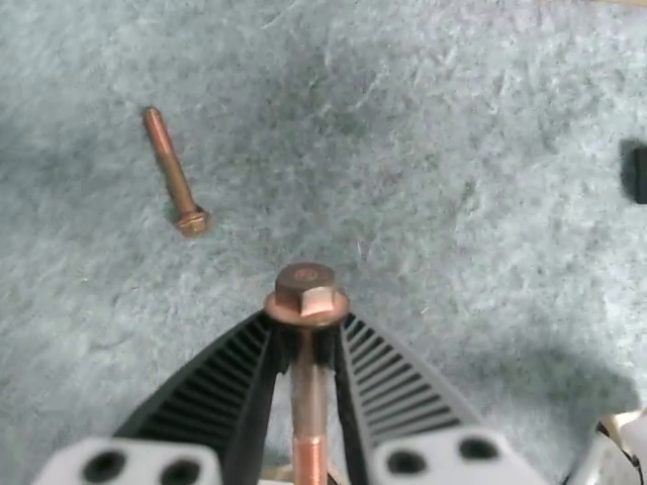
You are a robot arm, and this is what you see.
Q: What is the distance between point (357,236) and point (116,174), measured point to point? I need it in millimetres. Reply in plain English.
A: Point (357,236) and point (116,174) are 145 millimetres apart.
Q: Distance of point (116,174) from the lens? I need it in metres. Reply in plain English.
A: The camera sees point (116,174) at a depth of 0.265 metres.
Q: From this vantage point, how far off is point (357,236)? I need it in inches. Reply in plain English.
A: Point (357,236) is at a depth of 10.7 inches.
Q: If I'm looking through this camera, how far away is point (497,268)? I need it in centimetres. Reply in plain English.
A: The camera is separated from point (497,268) by 27.6 centimetres.
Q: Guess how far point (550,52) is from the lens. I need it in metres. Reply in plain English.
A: Looking through the camera, point (550,52) is about 0.272 metres away.
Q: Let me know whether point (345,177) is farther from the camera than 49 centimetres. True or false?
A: False
